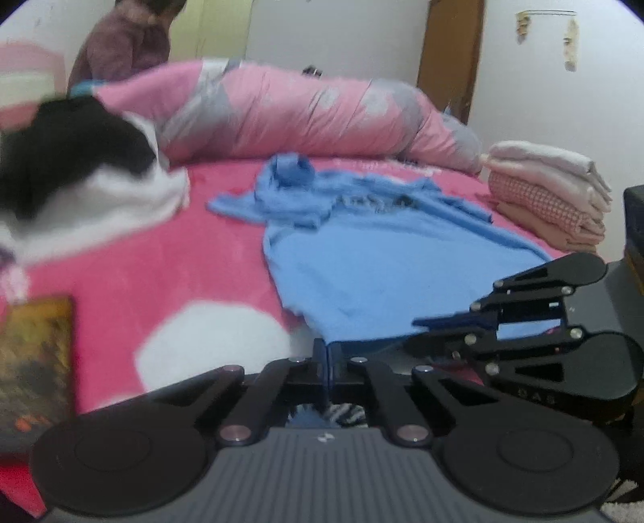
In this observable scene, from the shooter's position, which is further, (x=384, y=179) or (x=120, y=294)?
(x=384, y=179)

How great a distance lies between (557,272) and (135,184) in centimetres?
47.5

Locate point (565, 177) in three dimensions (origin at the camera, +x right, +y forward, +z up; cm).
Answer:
(50.1, 44.8, 20.5)

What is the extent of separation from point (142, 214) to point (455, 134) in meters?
1.081

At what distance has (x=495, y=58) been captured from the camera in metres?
1.456

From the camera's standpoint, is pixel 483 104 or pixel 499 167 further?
pixel 483 104

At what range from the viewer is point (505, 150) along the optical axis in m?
0.581

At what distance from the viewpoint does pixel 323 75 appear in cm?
225.5

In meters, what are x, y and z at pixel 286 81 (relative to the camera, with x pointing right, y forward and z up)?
(-0.097, 0.655, 0.504)

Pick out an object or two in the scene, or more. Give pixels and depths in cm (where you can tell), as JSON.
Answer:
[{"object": "pink bed cover", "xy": [201, 258], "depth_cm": 28.6}, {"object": "person", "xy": [125, 44]}]

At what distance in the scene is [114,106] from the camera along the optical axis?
435 mm

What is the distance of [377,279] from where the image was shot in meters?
0.293

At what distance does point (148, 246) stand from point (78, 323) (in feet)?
0.439

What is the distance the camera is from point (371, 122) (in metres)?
0.764

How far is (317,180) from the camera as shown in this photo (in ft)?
1.819

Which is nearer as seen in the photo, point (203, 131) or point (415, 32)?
point (203, 131)

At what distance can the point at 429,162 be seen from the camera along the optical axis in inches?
39.11

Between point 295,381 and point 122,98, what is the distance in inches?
26.61
